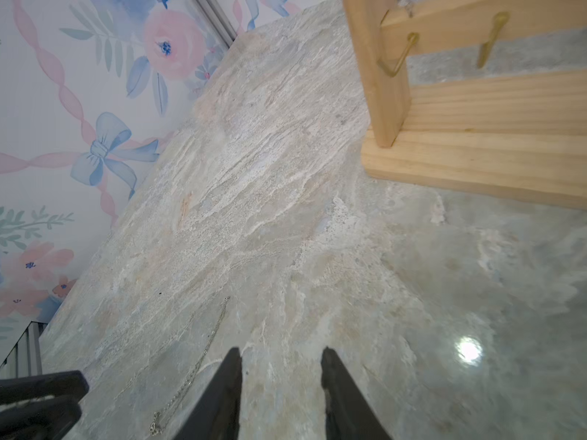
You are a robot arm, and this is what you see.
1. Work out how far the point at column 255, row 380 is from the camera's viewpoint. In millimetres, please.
around 191 millimetres
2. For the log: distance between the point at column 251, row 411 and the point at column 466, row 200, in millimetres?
around 210 millimetres
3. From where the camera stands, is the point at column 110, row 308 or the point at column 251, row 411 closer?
the point at column 251, row 411
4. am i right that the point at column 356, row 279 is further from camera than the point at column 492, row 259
yes
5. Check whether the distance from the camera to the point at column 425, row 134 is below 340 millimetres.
yes
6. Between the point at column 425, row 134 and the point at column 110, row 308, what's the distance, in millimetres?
around 429 millimetres
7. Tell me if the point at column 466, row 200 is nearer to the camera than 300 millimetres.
yes
